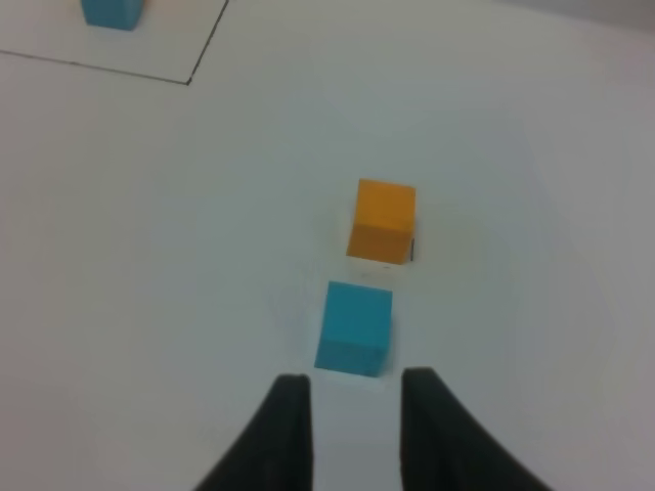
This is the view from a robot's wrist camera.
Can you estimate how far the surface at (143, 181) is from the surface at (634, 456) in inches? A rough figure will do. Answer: Approximately 16 inches.
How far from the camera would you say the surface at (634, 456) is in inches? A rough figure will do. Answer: I'd say 4 inches.
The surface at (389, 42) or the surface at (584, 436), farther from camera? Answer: That would be the surface at (389, 42).
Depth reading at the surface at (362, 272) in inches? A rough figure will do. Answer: It's 17 inches away.
